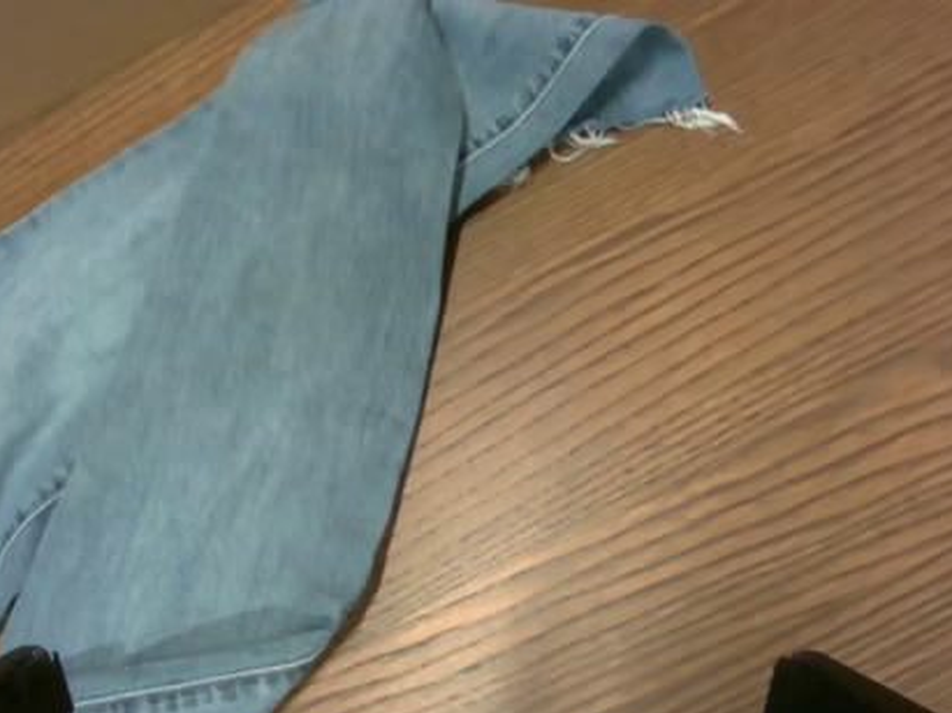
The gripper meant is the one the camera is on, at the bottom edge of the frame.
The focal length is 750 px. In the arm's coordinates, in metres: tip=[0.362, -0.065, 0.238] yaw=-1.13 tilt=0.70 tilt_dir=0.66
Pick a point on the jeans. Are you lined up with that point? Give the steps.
Jeans: at (89, 450)
Spot straight below the gripper: (519, 633)
Error right in the picture ~ -0.225 m
Error up in the picture ~ 0.091 m
Picture right, in the arm's axes = (cos(yaw), sin(yaw)) = (cos(-1.13), sin(-1.13)) = (0.427, -0.904)
Picture up, in the arm's axes = (-sin(yaw), cos(yaw)) = (0.904, 0.427)
Move = error right * picture right + error up * picture up = -0.225 * (0.427, -0.904) + 0.091 * (0.904, 0.427) = (-0.014, 0.242) m
Target = tip + move = (0.362, -0.065) + (-0.014, 0.242) = (0.348, 0.177) m
Distance to move = sqrt((-0.014)**2 + 0.242**2) = 0.242 m
Lined up (within 0.02 m)? 0.242 >= 0.02, so no
